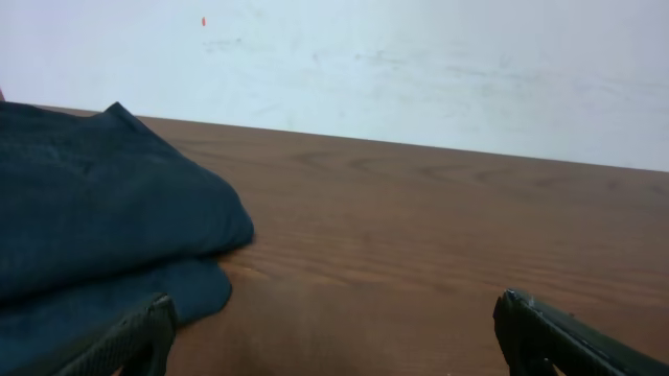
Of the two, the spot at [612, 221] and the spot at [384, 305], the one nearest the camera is the spot at [384, 305].
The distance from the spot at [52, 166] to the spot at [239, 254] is 0.17 metres.
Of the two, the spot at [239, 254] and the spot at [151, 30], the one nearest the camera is the spot at [239, 254].
